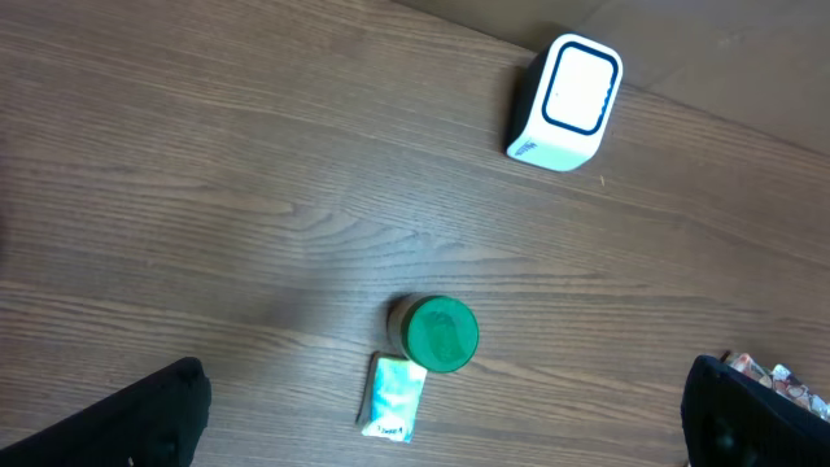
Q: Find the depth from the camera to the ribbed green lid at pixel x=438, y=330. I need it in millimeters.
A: 367 mm.
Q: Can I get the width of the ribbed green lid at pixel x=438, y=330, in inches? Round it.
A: Probably around 3 in.
